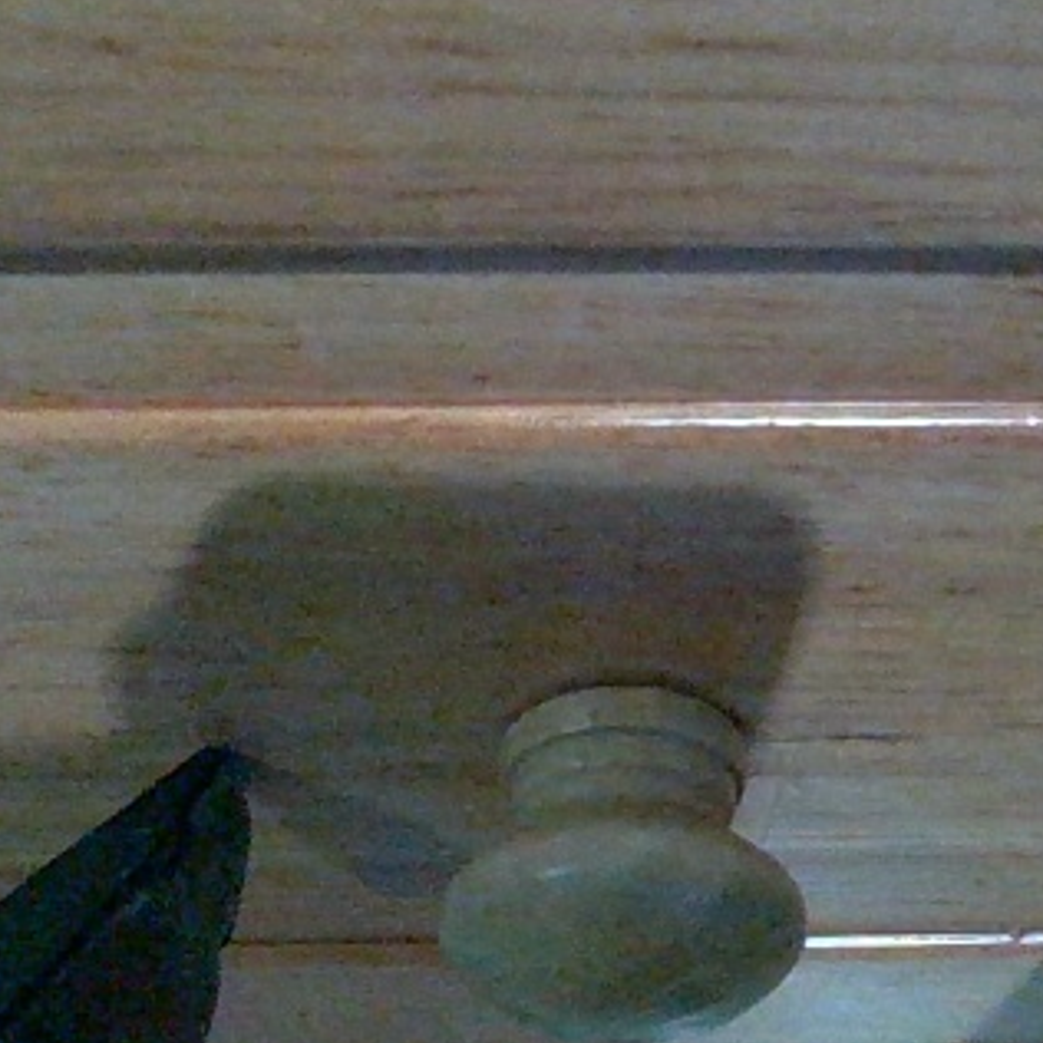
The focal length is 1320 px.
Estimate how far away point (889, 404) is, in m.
0.07
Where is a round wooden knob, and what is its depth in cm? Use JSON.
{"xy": [625, 889], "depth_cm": 8.1}
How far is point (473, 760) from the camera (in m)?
0.10
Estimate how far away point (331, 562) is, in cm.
8.3
